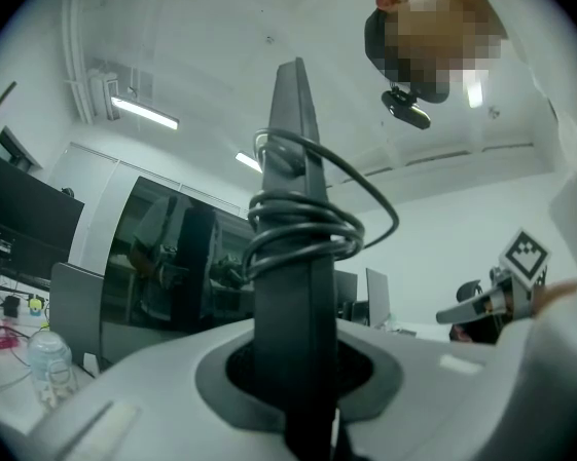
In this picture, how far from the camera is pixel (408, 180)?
Roughly 95.1 in.
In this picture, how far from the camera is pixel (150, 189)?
Roughly 8.8 in.
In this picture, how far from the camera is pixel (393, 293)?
Roughly 76.8 in.
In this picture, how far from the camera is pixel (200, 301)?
Roughly 9.9 in.
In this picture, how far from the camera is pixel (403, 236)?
Roughly 84.9 in.
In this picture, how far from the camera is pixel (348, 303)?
Roughly 33.5 in.
